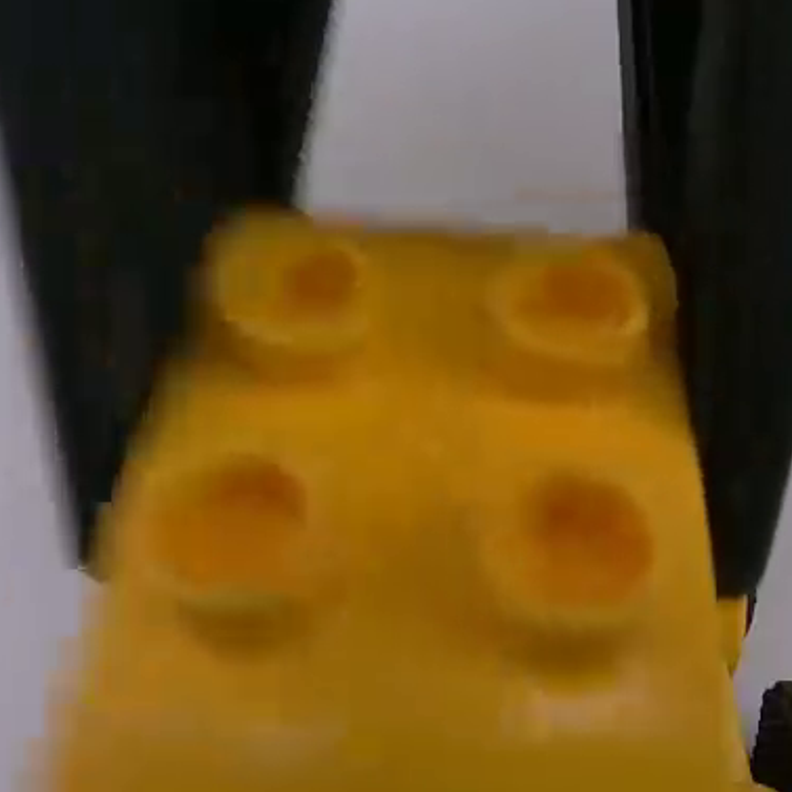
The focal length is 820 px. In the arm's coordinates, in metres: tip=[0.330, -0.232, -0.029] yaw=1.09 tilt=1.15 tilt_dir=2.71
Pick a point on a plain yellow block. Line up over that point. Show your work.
Plain yellow block: at (400, 688)
Spot straight below the gripper: (503, 740)
Error right in the image ≈ 0.001 m
Error up in the image ≈ -0.017 m (measured parallel to the ground, though from here the point appears above the landing spot)
Image right, in the arm's axes = (cos(yaw), sin(yaw)) = (cos(1.09), sin(1.09)) = (0.462, 0.887)
Image up, in the arm's axes = (-sin(yaw), cos(yaw)) = (-0.887, 0.462)
Move = error right * image right + error up * image up = 0.001 * (0.462, 0.887) + (-0.017) * (-0.887, 0.462) = (0.016, -0.007) m
Target = tip + move = (0.330, -0.232) + (0.016, -0.007) = (0.346, -0.239) m
Length of the move = sqrt(0.016^2 + (-0.007)^2) = 0.017 m
Lined up before the move (within 0.02 m)? 0.017 < 0.02, so yes
